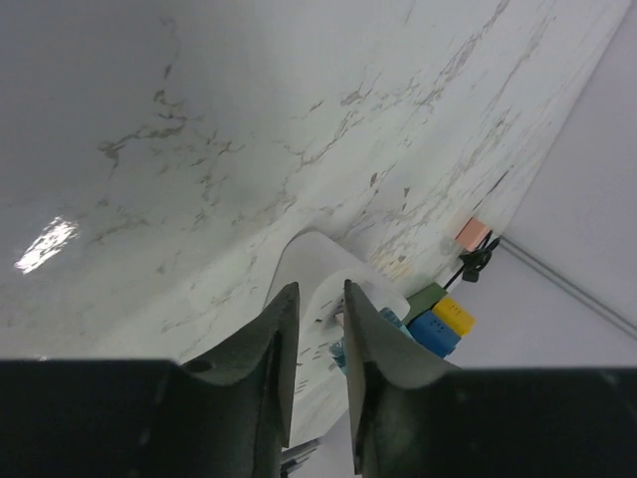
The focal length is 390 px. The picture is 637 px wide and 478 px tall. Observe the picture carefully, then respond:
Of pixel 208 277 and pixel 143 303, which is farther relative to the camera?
pixel 208 277

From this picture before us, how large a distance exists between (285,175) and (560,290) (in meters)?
1.060

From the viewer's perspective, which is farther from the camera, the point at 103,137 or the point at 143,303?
the point at 143,303

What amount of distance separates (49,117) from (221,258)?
0.091 metres

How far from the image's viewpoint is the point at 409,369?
0.069 meters

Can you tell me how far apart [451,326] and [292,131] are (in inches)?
19.87

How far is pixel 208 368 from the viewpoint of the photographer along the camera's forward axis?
2.74 inches

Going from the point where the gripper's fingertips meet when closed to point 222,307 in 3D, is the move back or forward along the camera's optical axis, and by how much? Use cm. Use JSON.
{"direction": "forward", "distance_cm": 4.5}

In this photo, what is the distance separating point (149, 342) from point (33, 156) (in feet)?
0.334

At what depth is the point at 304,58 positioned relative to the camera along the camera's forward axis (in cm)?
13.0

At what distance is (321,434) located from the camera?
88.7 cm

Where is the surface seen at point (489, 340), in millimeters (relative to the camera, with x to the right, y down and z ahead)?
(425, 256, 998)

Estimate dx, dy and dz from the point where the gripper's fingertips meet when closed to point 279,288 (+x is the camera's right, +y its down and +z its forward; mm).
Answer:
(-23, 7, 65)

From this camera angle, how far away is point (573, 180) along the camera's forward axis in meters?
0.730

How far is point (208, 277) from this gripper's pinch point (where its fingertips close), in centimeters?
5.3

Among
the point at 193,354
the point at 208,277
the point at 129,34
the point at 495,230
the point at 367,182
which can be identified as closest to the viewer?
the point at 129,34

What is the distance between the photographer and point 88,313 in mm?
131

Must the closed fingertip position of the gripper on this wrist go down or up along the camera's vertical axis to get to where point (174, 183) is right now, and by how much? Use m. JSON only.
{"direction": "up", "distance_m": 0.037}

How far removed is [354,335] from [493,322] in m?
1.031

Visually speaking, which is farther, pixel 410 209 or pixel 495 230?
pixel 495 230

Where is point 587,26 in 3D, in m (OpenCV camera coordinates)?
(0.250, -0.203, 0.366)

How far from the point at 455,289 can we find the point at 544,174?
398mm

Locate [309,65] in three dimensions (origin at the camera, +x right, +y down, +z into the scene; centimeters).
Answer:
(-0.5, -6.1, 13.4)

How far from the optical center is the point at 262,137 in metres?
0.140

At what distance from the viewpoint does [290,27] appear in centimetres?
11.8

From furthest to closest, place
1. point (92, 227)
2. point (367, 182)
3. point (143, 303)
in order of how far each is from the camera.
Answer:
point (367, 182)
point (143, 303)
point (92, 227)

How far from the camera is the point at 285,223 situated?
18.8 centimetres
